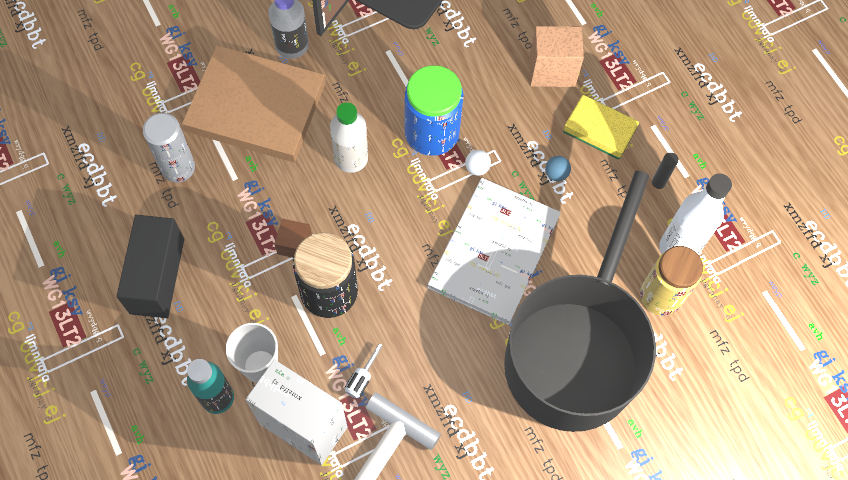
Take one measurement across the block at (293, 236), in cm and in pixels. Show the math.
Actual size ≈ 5.2 cm
Endpoints: (288, 256), (297, 222)
Size in pixels = √((297 - 288)² + (256 - 222)²) = 35 px
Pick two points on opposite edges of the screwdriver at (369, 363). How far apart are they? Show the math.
Actual size ≈ 8.7 cm
Endpoints: (350, 395), (380, 345)
Size in pixels = √((380 - 350)² + (395 - 345)²) = 58 px
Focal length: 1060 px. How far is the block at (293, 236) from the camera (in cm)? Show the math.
Depth = focal length × actual size / size in pixels = 1060 × 5.2 / 35 = 157.5 cm
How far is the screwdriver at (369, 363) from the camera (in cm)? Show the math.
Depth = focal length × actual size / size in pixels = 1060 × 8.7 / 58 = 159.0 cm
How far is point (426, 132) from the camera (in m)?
1.60
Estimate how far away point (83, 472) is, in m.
1.48
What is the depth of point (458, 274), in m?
1.58
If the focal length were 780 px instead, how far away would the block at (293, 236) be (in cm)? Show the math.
Depth = focal length × actual size / size in pixels = 780 × 5.2 / 35 = 115.9 cm
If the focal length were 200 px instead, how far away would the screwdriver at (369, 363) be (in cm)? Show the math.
Depth = focal length × actual size / size in pixels = 200 × 8.7 / 58 = 30.0 cm
